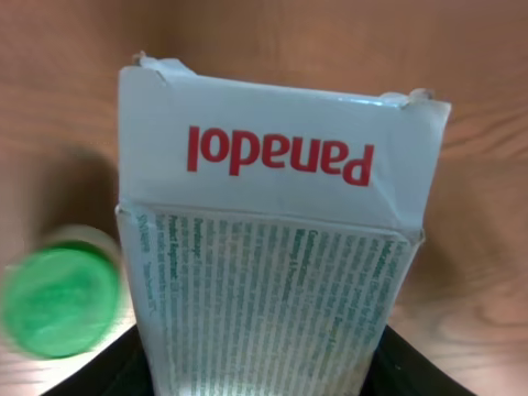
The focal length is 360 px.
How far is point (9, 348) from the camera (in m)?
0.264
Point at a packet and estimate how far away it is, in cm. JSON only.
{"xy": [277, 174], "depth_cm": 6.1}
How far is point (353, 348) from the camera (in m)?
0.072
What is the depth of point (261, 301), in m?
0.069
